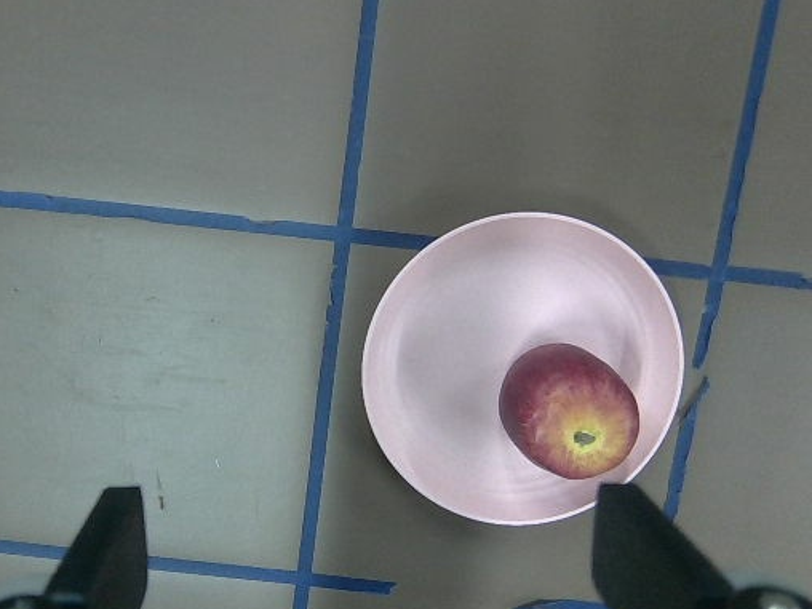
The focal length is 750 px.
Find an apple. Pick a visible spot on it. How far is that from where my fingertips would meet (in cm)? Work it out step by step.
Where the fingertips would meet: at (367, 505), depth ≈ 15.9 cm
Apple: at (568, 409), depth ≈ 41.7 cm
Forward = object depth - fingertip depth = 41.7 - 15.9 = 25.8 cm
Right of the fingertips ≈ 13.0 cm
Down from the fingertips ≈ 1.0 cm
Distance = sqrt(forward^2 + right^2 + down^2) = sqrt(25.8^2 + 13.0^2 + 1.0^2) = 28.9 cm
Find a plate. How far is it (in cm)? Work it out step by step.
Pixel: (446, 341)
Edges: (362, 369), (683, 369)
Size in the image = 683 - 362 = 321 px
True size ≈ 19.7 cm
Depth = focal length * true size / size in the image = 750 * 19.7 / 321 = 46.0 cm
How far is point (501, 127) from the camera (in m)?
0.46
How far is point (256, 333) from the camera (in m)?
0.48
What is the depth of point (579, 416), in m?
0.42
